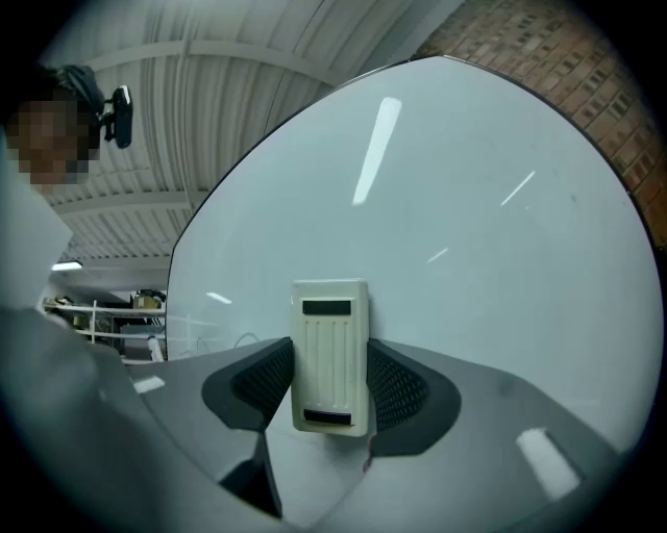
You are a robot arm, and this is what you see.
The straight-line distance between the cream eraser at (330,355) and the surface at (383,352) is 3 centimetres.
The surface at (383,352) appears at a camera distance of 7 centimetres.
The surface at (375,200) sits 14 centimetres from the camera.
The picture puts the surface at (309,268) at a depth of 16 centimetres.
Between the surface at (276,210) and the cream eraser at (330,355), the one that lies farther from the camera is the surface at (276,210).
